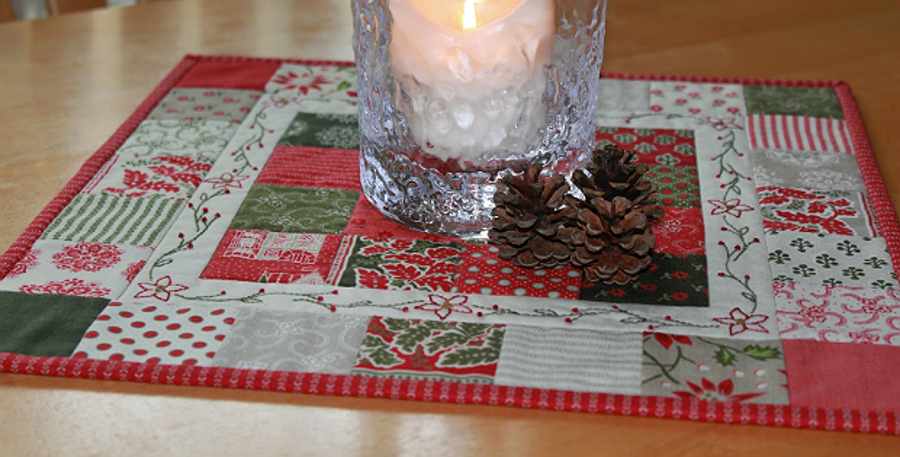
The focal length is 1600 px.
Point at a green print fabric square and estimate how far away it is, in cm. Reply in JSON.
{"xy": [659, 283], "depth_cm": 75.4}
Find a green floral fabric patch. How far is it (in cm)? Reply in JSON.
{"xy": [430, 350], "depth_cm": 70.2}
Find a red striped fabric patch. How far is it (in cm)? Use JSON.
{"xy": [799, 134], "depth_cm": 91.0}
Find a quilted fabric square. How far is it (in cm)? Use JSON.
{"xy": [157, 331], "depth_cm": 71.4}
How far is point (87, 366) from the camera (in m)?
0.687
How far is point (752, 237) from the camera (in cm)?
79.3
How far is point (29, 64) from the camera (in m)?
0.999
